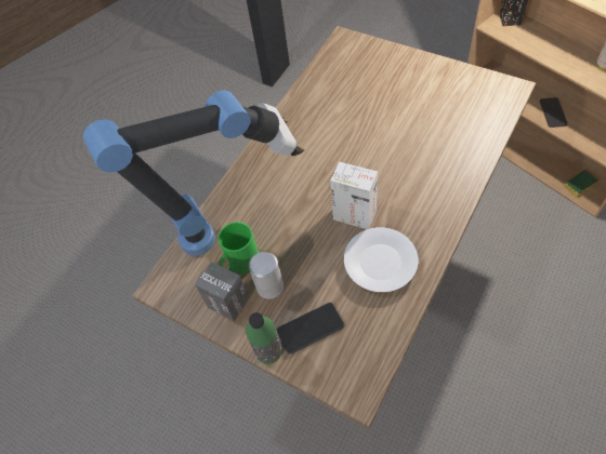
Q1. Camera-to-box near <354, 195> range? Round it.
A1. approx. 4 ft

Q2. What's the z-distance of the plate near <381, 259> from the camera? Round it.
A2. approx. 5 ft

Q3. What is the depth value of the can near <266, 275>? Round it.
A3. approx. 4 ft

